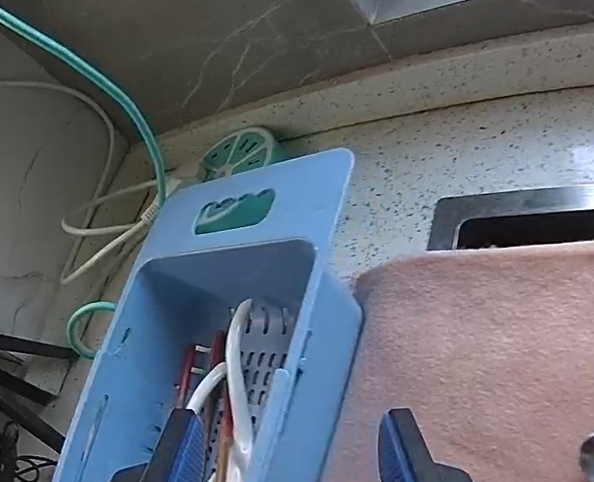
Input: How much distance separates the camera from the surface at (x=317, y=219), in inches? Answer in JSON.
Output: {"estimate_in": 11.5}
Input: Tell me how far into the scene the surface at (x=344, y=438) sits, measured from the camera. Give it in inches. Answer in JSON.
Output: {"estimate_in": 10.4}
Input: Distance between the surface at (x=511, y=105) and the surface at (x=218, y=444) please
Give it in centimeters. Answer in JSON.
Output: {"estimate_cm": 33.1}
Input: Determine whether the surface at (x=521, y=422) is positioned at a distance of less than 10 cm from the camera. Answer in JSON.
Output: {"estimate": false}
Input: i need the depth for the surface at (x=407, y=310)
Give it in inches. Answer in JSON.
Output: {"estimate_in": 11.2}
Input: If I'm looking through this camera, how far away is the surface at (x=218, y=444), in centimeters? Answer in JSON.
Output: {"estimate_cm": 34.3}
